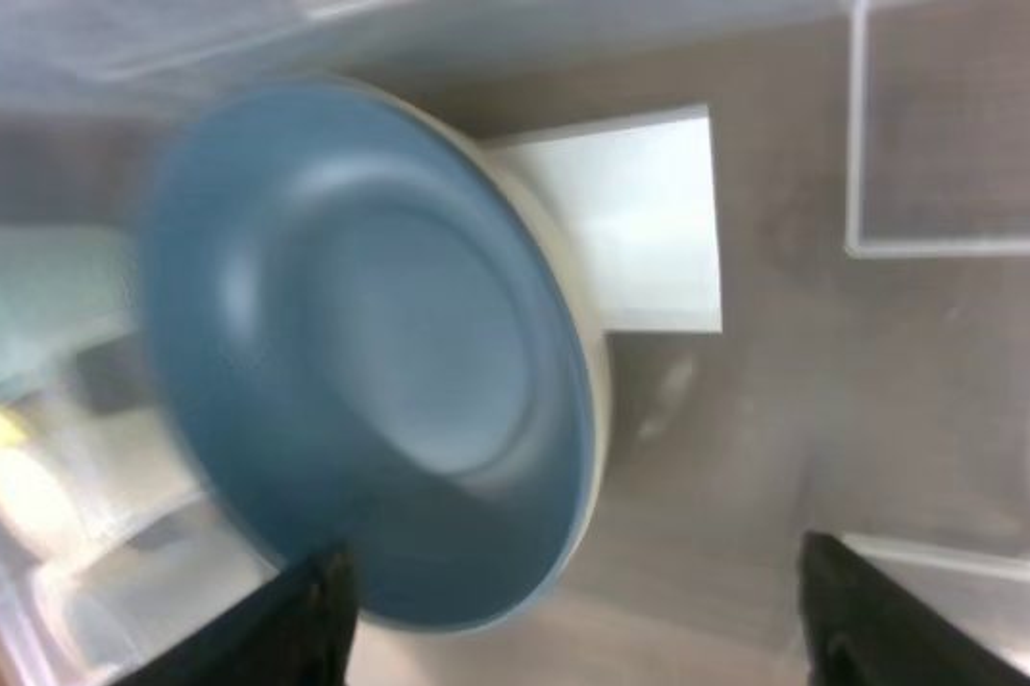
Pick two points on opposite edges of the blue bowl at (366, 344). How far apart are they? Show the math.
Physical size ≈ 19.2 cm
Edges: (221, 109), (518, 604)
Size in pixels = √((518 - 221)² + (604 - 109)²) = 577 px
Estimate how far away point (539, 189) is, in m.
0.224
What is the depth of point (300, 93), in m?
0.188
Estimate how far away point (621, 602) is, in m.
0.275
